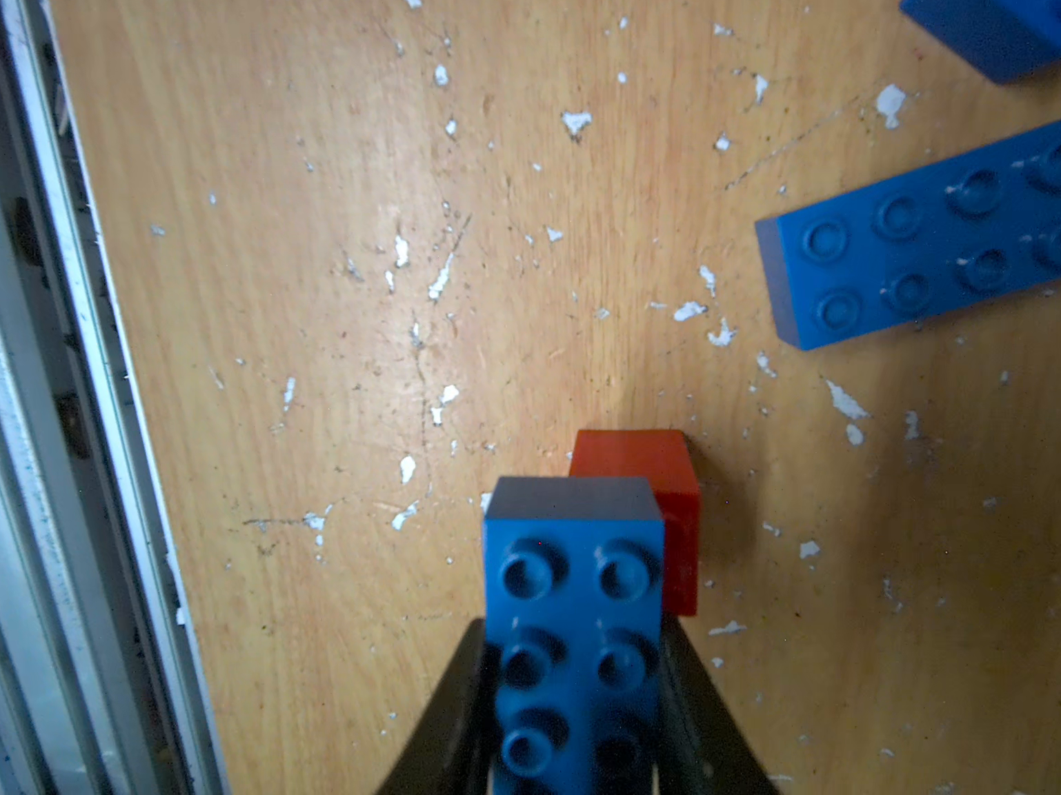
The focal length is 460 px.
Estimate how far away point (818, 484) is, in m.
0.141
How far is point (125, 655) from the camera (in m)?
0.204
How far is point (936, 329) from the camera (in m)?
0.127
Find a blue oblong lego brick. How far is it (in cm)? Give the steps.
Location: (973, 227)
Opposite edges: (914, 170), (956, 308)
Size in the image = √((956 − 914)² + (308 − 170)²) = 144 px
True size ≈ 3.2 cm
Depth = focal length × true size ÷ size in the image = 460 × 3.2 ÷ 144 = 10.2 cm
